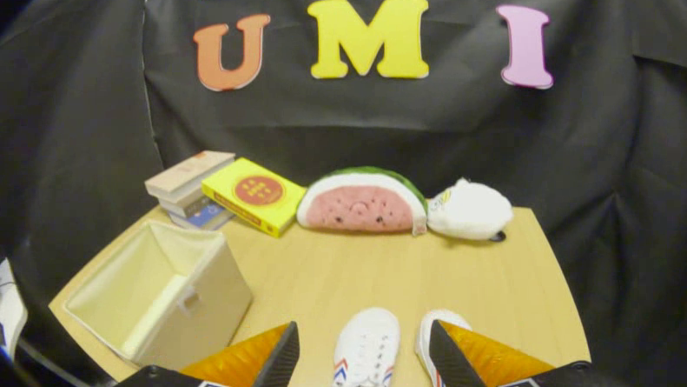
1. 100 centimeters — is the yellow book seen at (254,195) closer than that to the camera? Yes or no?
Yes.
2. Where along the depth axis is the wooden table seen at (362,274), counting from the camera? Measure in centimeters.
51.4 centimeters.
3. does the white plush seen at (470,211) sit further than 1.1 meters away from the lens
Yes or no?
No.
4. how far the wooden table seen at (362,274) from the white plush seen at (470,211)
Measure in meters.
0.270 meters.
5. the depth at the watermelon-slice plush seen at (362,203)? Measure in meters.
0.619 meters.
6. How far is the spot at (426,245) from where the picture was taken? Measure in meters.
0.576 meters.
